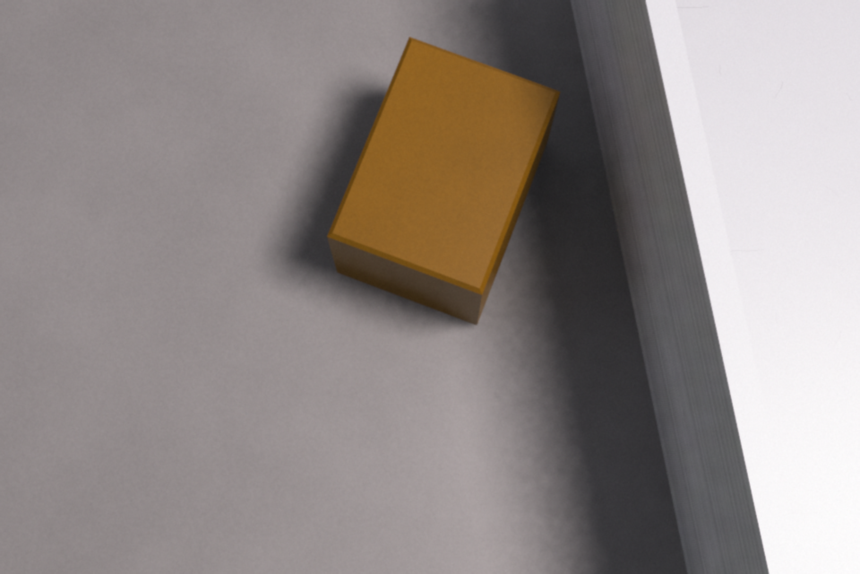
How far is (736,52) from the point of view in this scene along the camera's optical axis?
330 millimetres

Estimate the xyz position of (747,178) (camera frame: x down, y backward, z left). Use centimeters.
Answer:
(-2.4, -32.4, -7.1)

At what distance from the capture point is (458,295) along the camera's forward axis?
0.30 metres

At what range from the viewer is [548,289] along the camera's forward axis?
1.055ft

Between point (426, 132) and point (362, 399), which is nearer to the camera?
point (426, 132)

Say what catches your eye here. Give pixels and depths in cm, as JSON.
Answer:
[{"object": "block", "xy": [442, 180], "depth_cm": 29.1}]

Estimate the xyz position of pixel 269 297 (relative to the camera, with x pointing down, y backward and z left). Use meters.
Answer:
(0.002, -0.321, 0.036)

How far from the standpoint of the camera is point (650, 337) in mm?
305

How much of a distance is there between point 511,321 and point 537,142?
46 mm

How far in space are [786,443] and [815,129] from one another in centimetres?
7.1

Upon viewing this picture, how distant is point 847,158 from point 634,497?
0.295 feet

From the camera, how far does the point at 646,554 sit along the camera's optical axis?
0.31 m

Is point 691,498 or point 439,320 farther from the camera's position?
point 439,320

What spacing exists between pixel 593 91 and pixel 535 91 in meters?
0.04

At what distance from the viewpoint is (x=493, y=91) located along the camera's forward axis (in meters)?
0.29

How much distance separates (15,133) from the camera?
1.080ft

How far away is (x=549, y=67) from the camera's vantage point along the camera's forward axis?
33.2 centimetres
